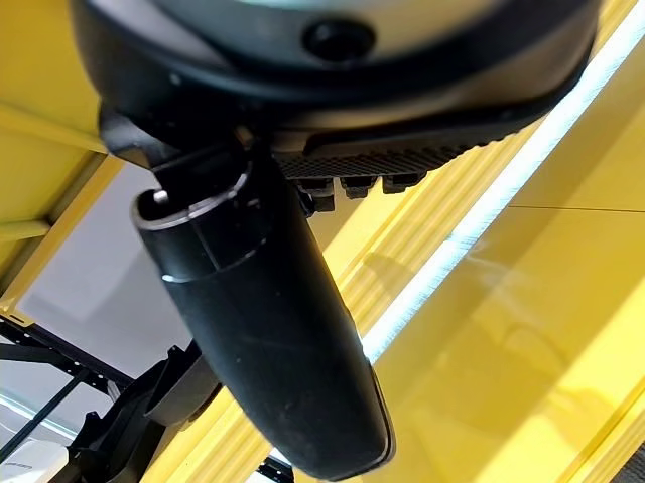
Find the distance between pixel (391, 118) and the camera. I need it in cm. around 5.0 centimetres
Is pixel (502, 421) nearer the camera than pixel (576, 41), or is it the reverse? pixel (576, 41)
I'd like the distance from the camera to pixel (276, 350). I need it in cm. around 6.3 centimetres
